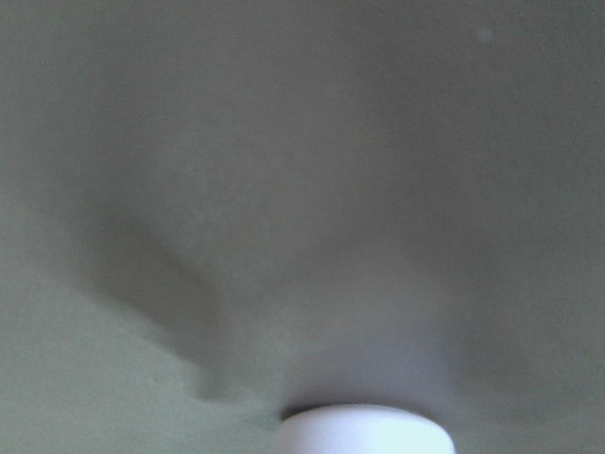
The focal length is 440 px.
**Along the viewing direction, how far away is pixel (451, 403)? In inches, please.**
roughly 4.8 inches

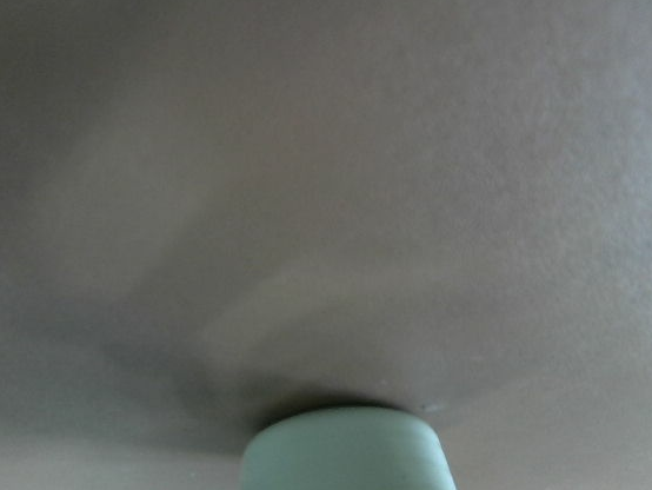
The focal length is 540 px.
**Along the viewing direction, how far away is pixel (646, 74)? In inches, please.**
roughly 2.6 inches

